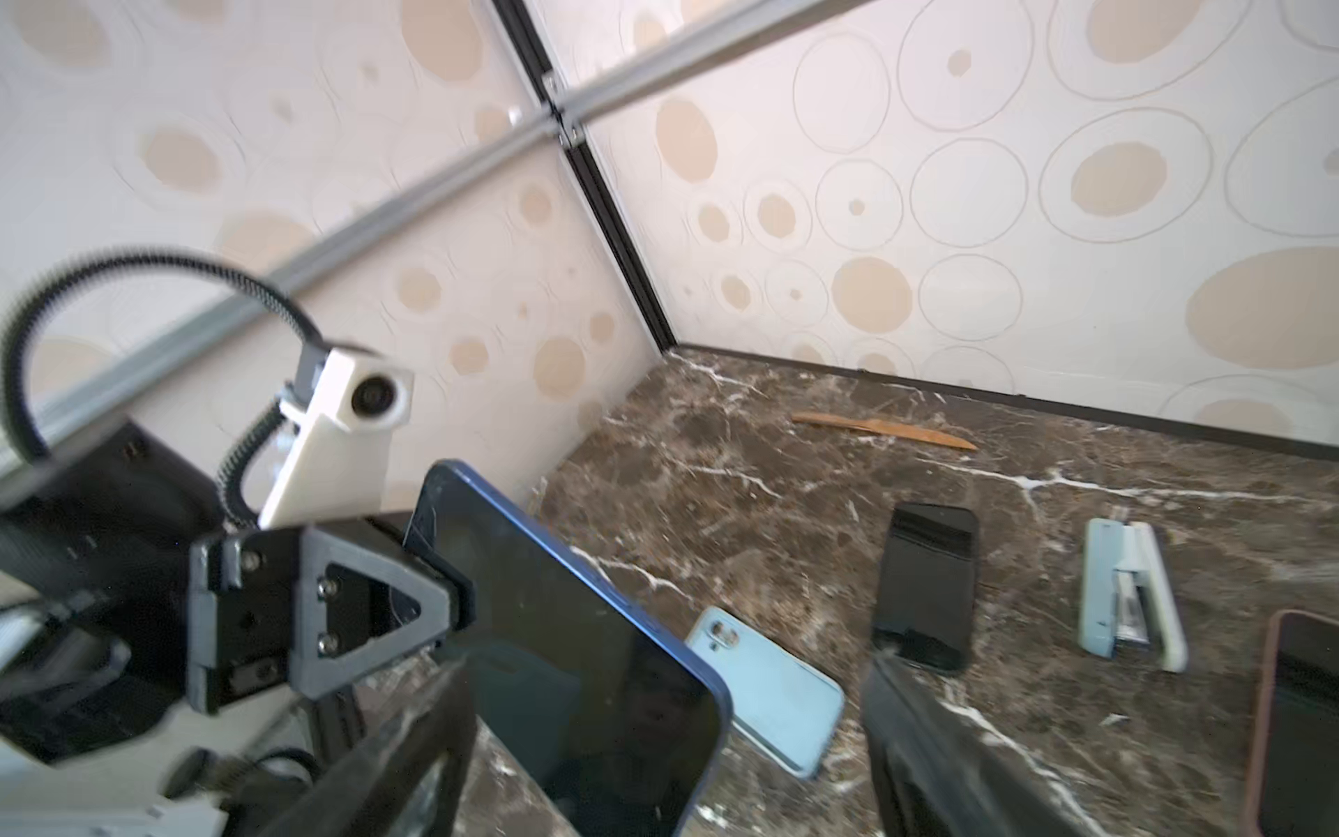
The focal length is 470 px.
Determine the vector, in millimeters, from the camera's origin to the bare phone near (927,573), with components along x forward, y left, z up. (423, -234, -134)
